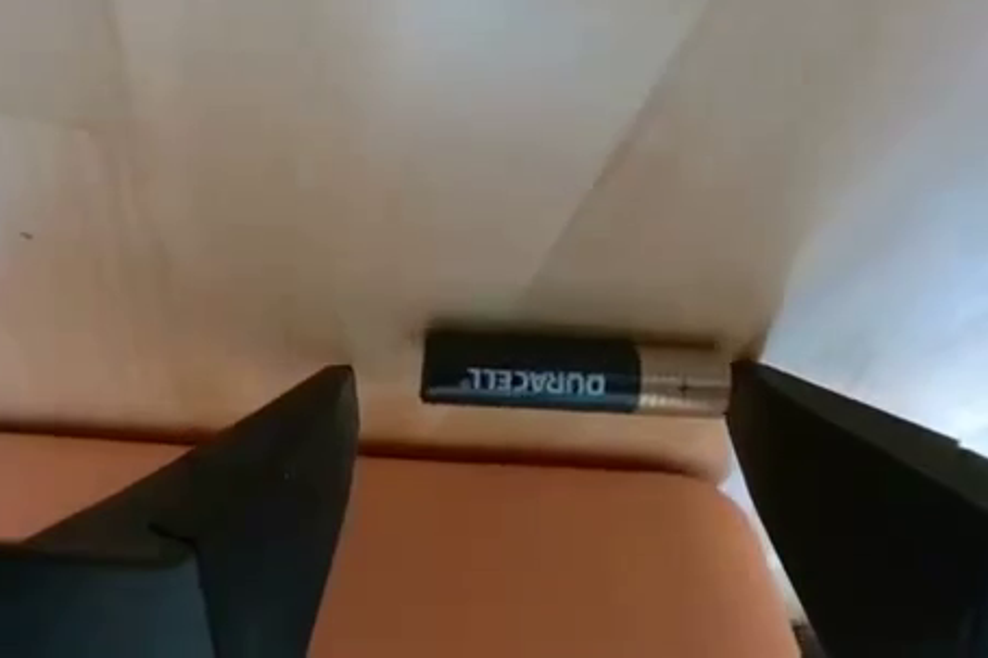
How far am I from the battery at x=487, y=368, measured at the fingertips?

1.3 cm

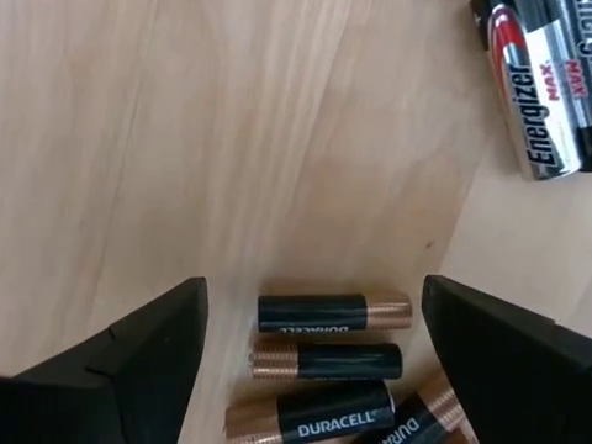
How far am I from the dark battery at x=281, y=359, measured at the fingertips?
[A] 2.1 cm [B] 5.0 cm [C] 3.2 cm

A

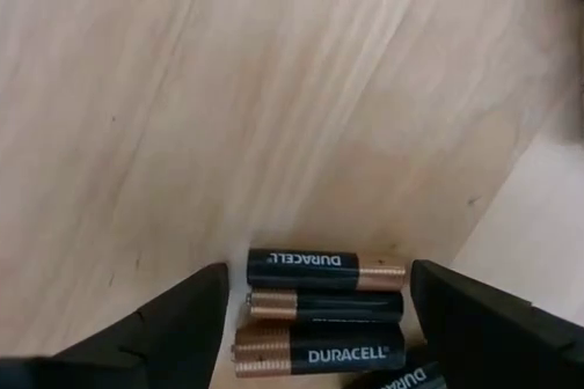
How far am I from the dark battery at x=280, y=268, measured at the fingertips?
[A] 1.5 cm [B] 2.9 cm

A

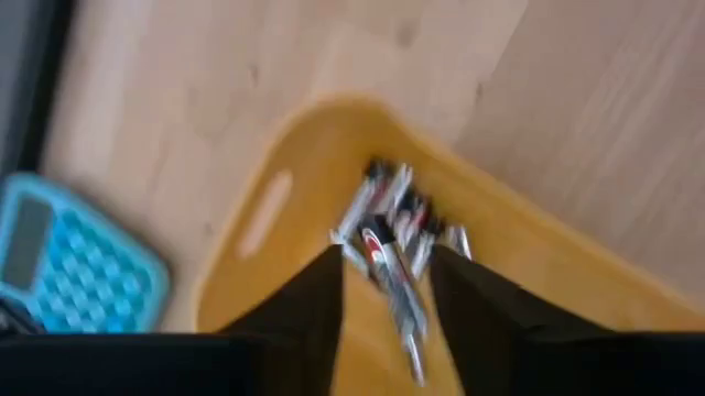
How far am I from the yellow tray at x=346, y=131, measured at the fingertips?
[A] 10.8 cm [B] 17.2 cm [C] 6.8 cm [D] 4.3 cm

C

